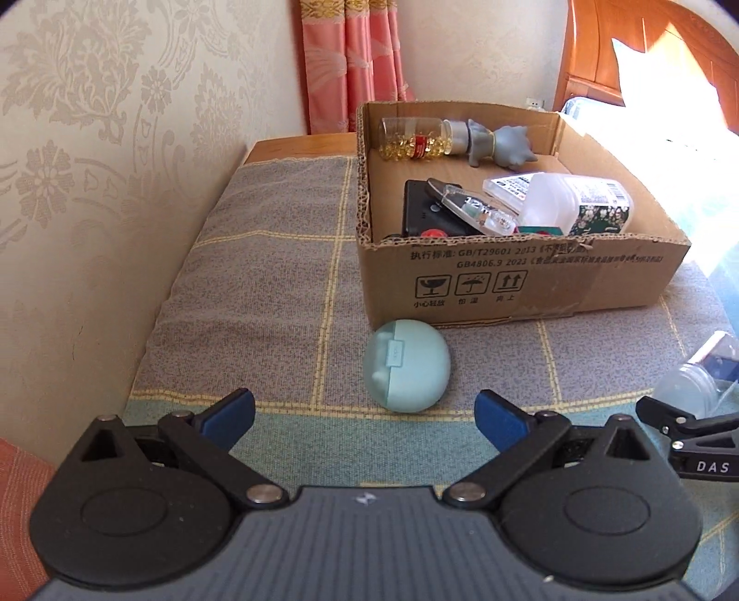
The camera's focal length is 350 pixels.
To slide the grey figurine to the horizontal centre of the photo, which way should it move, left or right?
Left.
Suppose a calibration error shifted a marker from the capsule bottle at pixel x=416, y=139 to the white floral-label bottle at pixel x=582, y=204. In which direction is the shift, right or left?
Right.
